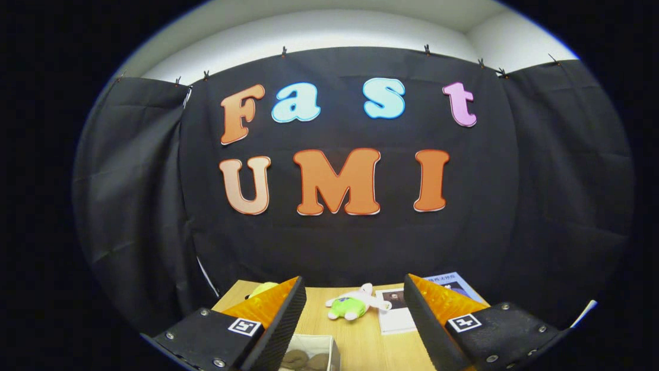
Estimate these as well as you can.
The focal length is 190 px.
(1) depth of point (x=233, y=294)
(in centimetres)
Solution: approx. 68.4 centimetres
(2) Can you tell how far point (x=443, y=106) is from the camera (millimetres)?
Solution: approx. 717 millimetres
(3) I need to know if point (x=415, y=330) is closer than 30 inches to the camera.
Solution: yes
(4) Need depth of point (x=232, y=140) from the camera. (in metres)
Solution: approx. 0.842 metres
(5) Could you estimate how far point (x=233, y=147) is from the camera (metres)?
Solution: approx. 0.841 metres
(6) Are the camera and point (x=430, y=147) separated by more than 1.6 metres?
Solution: no
